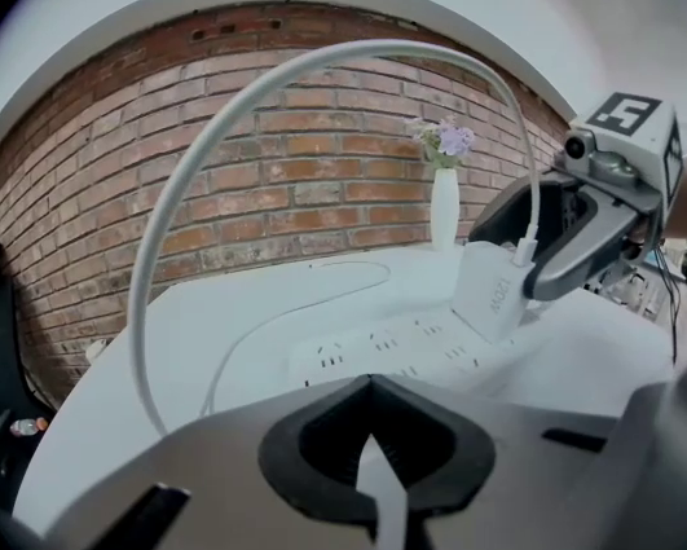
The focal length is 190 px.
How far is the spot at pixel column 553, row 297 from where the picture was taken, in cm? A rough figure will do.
8 centimetres
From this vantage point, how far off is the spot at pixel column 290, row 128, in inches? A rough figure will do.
15 inches
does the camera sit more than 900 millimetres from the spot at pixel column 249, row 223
no
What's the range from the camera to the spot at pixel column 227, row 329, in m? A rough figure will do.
0.24 metres
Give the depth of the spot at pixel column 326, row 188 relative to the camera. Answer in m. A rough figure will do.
0.46 metres
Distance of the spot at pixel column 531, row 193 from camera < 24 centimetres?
yes
